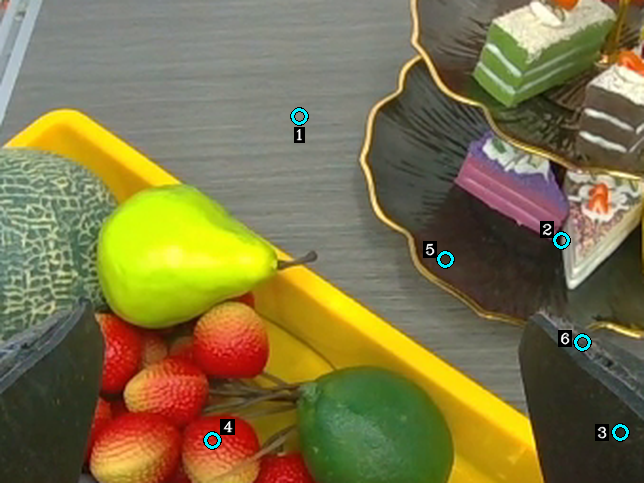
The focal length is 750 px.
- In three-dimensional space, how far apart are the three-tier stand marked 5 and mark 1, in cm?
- Roughly 16.6 centimeters.
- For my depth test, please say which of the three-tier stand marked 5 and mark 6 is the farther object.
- The three-tier stand marked 5.
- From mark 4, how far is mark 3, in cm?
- Roughly 26.3 centimeters.
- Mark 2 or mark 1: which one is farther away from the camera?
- Mark 1.
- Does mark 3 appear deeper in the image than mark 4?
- Nope.
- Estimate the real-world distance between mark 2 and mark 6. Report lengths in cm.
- Roughly 32.9 centimeters.
